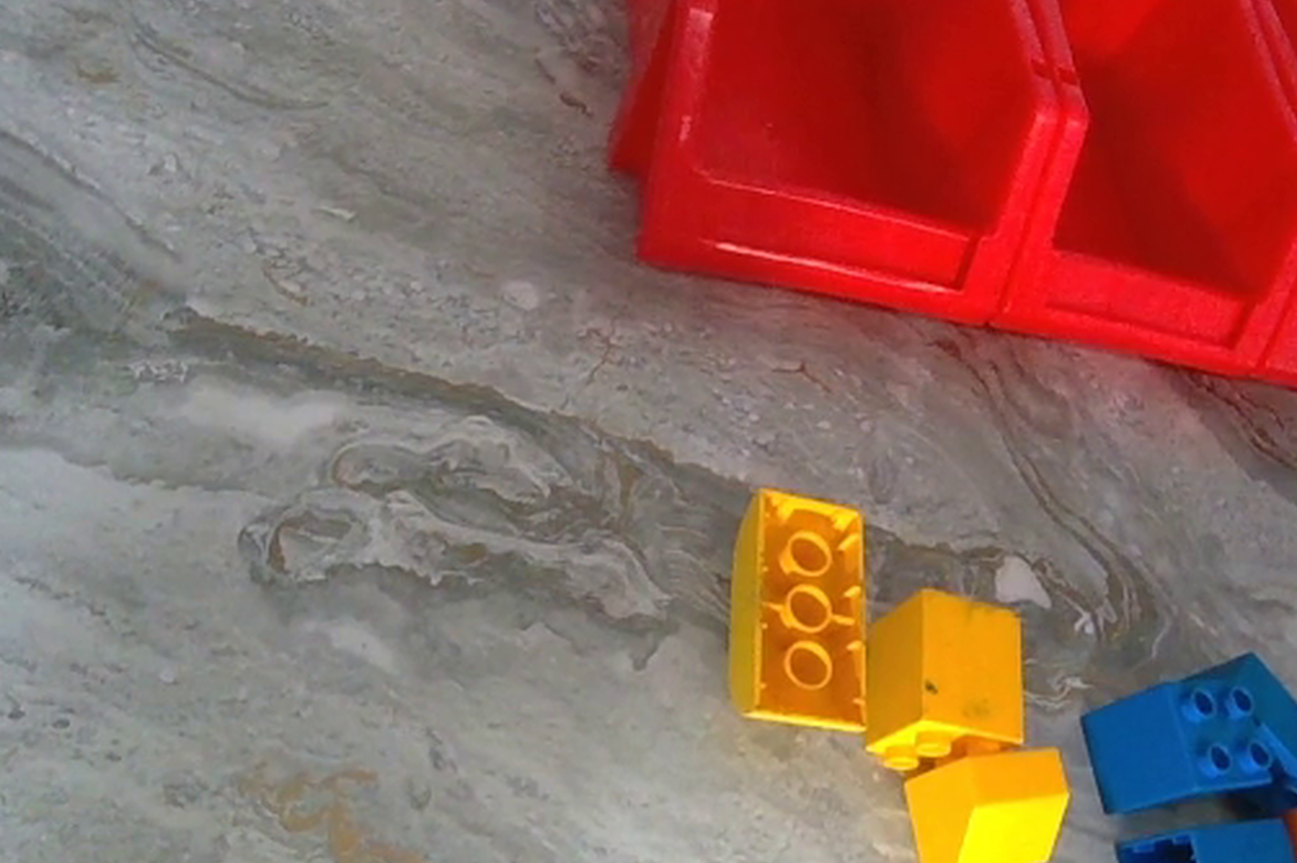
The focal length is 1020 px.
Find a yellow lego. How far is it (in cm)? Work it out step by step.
Position in the image: (946, 678)
Edges: (944, 592), (944, 758)
Apparent span = 758 - 592 = 166 px
Physical span: about 4.5 cm
Depth = focal length * physical span / apparent span = 1020 * 4.5 / 166 = 27.7 cm
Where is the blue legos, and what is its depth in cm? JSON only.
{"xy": [1213, 737], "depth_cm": 29.2}
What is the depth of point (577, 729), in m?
0.25
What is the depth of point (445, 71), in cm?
31.5
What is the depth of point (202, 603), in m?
0.23
